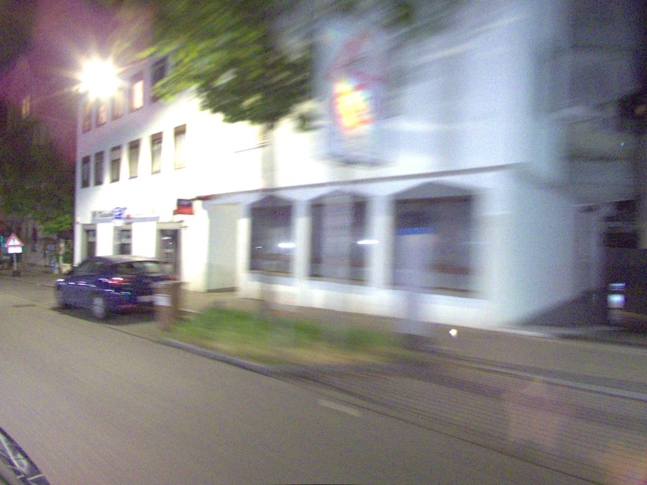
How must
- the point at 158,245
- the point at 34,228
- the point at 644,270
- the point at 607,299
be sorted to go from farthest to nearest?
the point at 34,228 > the point at 644,270 > the point at 607,299 > the point at 158,245

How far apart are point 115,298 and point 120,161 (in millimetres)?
12794

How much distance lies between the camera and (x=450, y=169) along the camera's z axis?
24.0 ft

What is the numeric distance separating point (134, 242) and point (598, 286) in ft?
61.4

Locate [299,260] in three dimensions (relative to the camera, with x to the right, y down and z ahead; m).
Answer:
(-0.61, 0.47, 10.49)

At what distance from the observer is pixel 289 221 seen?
11.4 metres

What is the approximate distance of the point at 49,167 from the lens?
22.6 meters

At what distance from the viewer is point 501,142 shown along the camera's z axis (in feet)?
22.2

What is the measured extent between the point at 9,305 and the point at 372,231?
1112 centimetres

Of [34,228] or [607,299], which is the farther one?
[34,228]

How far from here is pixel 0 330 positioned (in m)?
8.05

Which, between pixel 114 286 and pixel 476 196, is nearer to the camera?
pixel 476 196

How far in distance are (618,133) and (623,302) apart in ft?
73.8

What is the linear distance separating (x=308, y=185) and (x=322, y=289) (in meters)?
2.54

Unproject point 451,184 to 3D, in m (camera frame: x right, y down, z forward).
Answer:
(2.48, -1.08, 7.81)

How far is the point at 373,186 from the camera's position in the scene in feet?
30.0

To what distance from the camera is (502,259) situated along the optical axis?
23.6 feet

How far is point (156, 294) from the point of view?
8.03 meters

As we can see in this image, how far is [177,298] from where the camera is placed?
8023mm

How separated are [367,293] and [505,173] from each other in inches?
150

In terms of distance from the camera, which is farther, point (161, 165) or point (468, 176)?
point (161, 165)

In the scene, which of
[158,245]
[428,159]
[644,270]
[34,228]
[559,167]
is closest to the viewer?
[428,159]

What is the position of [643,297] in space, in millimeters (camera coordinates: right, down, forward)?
(19857, 3291, 25077)
